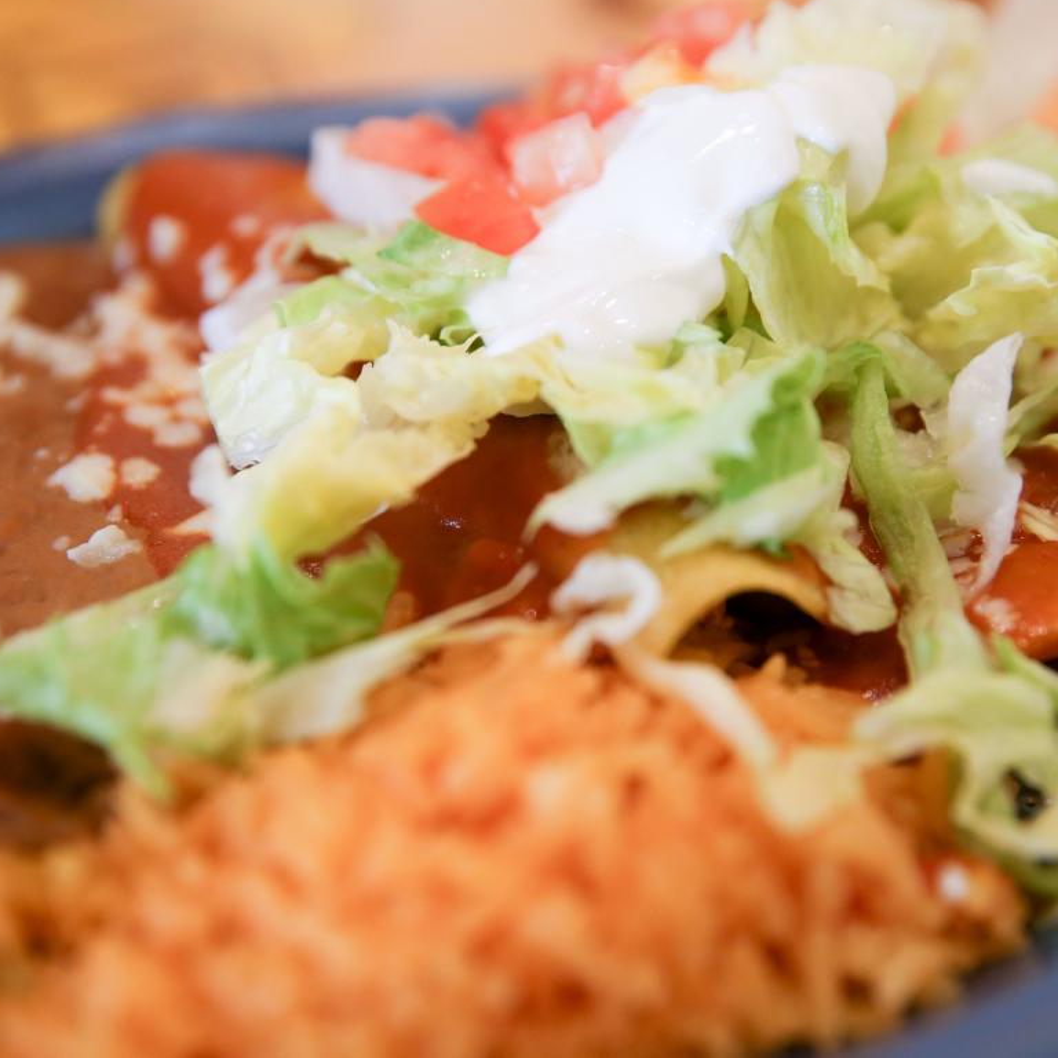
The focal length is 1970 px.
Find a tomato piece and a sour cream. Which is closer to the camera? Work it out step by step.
Tomato piece: pixel (423, 146), depth: about 28.9 cm
Sour cream: pixel (677, 208), depth: about 25.3 cm
Depths: 25.3 < 28.9
Closer to the camera: sour cream
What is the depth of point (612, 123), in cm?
26.7
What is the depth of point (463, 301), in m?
0.259
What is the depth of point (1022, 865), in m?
0.217
